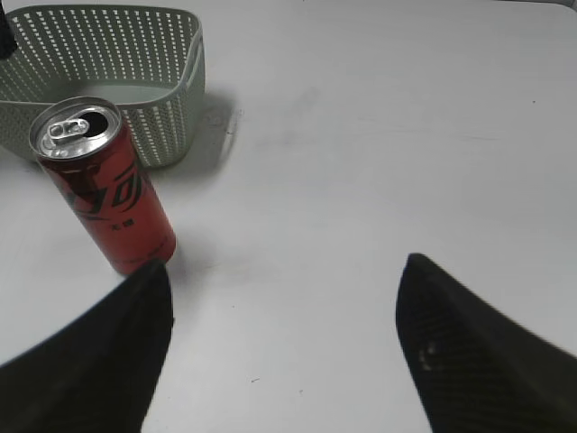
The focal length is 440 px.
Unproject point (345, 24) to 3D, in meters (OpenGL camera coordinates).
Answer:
(0.073, 0.232, -0.589)

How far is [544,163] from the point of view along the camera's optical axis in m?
0.42

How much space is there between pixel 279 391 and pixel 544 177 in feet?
1.00

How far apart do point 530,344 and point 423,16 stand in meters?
0.60

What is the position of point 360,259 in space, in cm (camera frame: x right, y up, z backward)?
(5.7, -4.8, -36.0)

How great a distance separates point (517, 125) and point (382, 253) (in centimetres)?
21.8

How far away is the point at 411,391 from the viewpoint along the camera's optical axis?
0.29 meters

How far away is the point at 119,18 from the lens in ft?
1.52

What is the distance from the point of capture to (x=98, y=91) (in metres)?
0.52

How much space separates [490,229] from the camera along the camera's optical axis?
0.38m

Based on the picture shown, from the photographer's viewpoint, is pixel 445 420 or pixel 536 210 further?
pixel 536 210

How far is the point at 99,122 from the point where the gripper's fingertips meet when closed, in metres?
0.19

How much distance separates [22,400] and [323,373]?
0.877 feet

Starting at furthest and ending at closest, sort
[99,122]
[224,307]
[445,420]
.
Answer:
[224,307]
[99,122]
[445,420]

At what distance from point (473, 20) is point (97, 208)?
1.747ft

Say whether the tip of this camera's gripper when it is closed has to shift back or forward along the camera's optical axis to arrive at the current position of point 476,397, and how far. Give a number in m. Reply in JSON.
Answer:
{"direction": "back", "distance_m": 0.040}

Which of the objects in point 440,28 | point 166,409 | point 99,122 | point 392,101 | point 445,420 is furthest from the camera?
point 440,28

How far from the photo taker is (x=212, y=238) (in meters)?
0.38

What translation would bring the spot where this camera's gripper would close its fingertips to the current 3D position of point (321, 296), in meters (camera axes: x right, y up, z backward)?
(0.025, -0.049, -0.220)

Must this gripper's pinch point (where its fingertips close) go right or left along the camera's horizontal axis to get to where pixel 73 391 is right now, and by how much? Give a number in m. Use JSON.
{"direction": "left", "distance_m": 0.031}

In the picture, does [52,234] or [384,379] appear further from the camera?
[52,234]

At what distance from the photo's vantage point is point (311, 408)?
292 mm

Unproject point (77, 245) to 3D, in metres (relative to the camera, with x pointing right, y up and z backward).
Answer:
(-0.183, -0.039, -0.383)

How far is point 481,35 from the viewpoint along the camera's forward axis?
562 mm

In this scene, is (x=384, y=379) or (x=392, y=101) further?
(x=392, y=101)

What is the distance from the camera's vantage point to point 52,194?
1.381 ft

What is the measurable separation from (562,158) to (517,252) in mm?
129
